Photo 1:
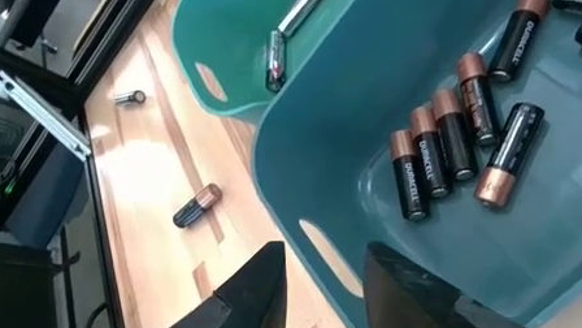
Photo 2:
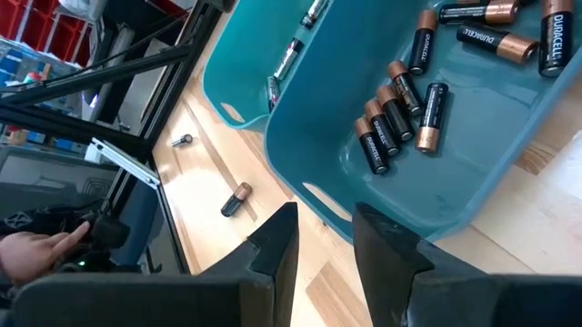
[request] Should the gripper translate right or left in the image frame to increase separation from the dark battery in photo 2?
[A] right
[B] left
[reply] B
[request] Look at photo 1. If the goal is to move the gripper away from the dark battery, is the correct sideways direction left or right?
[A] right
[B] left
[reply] B
